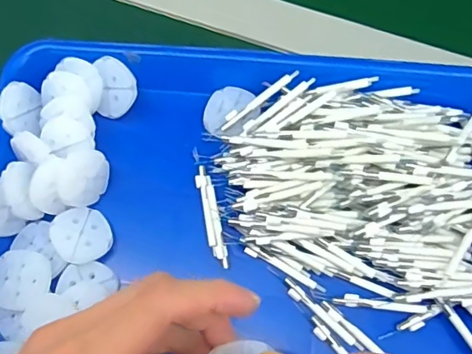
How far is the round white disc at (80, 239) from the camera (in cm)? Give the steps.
Opposite edges: (49, 235), (113, 236)
True span ≈ 3.9 cm
Span in pixels = sqrt((113 - 49)^2 + (236 - 235)^2) = 64 px
Focal length ≈ 500 px
Distance from the camera = focal length * true span / span in pixels = 500 * 3.9 / 64 = 30.5 cm
